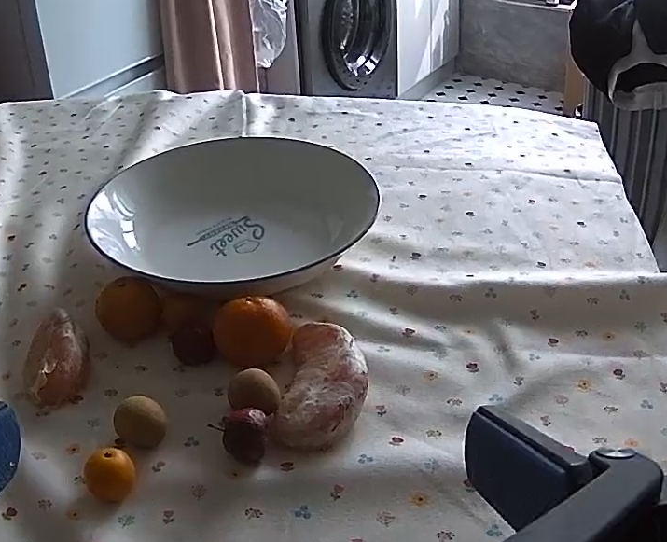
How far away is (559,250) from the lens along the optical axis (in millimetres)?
483

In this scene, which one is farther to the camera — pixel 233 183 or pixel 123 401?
pixel 233 183

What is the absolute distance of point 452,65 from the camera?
2958mm

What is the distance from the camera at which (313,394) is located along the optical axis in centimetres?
35.1

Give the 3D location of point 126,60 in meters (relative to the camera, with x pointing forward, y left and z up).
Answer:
(1.353, 0.423, 0.439)

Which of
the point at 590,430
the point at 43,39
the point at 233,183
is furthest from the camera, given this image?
the point at 43,39

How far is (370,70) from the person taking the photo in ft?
7.347

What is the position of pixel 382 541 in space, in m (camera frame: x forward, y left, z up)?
(0.295, -0.024, -0.120)

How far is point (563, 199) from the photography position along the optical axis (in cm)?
54.4

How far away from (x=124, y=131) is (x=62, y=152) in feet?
0.234

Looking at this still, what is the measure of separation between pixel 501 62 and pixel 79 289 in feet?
9.062

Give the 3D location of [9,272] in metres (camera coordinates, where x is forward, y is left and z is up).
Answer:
(0.466, 0.233, -0.003)

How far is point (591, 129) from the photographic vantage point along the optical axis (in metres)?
0.670

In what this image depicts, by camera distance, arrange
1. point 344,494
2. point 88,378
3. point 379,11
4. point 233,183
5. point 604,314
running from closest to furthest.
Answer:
point 344,494 < point 88,378 < point 604,314 < point 233,183 < point 379,11

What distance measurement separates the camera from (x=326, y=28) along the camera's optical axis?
1.943m

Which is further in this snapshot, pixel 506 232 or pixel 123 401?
pixel 506 232

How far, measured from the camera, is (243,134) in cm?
66.2

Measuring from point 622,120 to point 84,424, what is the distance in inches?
49.44

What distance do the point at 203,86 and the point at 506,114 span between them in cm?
96.2

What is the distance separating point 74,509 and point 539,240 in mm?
360

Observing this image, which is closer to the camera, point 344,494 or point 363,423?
point 344,494

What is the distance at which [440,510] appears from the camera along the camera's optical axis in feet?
1.010

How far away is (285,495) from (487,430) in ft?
0.682
